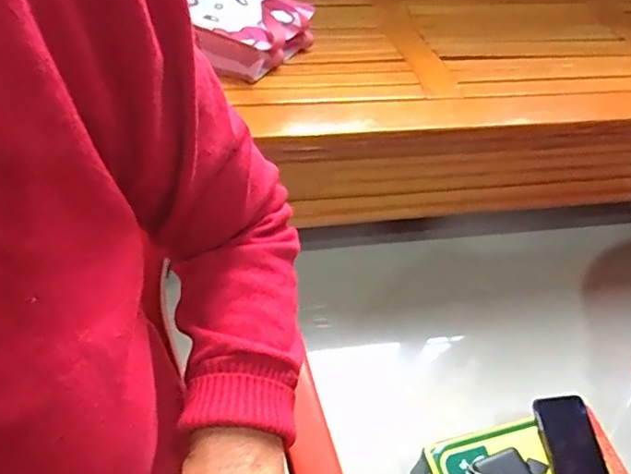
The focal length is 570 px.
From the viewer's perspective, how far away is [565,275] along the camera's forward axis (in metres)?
1.183

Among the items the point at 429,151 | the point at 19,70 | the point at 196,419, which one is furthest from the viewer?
the point at 429,151

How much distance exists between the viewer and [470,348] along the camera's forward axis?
1112 mm

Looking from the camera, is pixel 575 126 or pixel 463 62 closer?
pixel 575 126

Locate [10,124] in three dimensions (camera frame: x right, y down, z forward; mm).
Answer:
(-91, -33, 178)

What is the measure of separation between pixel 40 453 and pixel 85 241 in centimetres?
7.4

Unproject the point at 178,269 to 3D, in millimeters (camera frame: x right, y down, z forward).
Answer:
(-82, 21, 346)

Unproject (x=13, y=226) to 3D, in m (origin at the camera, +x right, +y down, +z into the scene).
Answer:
(-0.094, -0.002, 0.184)

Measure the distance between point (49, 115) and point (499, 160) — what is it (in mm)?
944

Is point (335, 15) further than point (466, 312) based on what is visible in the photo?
Yes

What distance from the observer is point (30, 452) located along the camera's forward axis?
18.9cm

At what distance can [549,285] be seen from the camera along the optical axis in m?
1.167

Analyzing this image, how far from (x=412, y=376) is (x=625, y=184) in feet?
1.869

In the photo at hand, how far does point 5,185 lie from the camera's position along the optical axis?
18.0 cm

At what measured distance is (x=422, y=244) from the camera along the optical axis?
1.201m

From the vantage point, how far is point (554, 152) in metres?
1.032

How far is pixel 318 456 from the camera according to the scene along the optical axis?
382 millimetres

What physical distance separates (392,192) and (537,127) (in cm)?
27.3

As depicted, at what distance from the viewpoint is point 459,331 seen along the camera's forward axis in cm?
112.0

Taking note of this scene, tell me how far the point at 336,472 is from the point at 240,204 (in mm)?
195

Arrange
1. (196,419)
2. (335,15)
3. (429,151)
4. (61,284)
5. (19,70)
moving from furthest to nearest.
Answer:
(335,15), (429,151), (196,419), (61,284), (19,70)

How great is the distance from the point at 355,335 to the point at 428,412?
21.4 centimetres

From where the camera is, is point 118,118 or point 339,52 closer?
point 118,118
